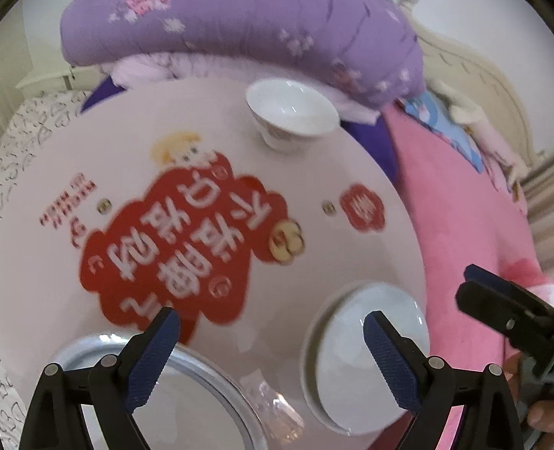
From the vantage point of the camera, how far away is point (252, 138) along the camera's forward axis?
370 millimetres

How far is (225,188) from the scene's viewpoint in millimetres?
315

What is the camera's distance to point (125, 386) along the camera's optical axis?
57mm

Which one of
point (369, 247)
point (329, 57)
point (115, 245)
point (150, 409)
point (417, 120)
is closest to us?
point (150, 409)

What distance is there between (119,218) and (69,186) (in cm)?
11.1

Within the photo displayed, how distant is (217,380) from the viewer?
0.182m

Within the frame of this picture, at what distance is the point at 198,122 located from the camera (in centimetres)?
36.0

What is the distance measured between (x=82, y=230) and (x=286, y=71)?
691mm

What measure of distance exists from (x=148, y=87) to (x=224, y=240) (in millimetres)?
350

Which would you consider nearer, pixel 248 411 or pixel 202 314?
pixel 248 411

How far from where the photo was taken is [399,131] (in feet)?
2.827

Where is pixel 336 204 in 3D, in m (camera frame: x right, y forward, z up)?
(0.086, 0.353, 0.031)

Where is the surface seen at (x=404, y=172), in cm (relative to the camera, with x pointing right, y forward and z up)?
(42.6, 74.3, 18.1)

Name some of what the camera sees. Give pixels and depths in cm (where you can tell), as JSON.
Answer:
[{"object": "pink blanket", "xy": [457, 223], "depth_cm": 73.8}, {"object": "silver metal plate", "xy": [192, 411], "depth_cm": 18.0}, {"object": "round pink table", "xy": [327, 161], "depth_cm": 38.7}, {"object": "white footed bowl", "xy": [292, 107], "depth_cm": 36.2}, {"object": "crumpled clear wrapper", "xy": [273, 403]}, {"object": "folded purple quilt", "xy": [239, 28]}]

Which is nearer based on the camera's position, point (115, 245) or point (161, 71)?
point (115, 245)

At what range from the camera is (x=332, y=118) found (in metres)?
0.347

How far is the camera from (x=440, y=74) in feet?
3.182

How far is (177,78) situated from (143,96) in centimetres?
37.6
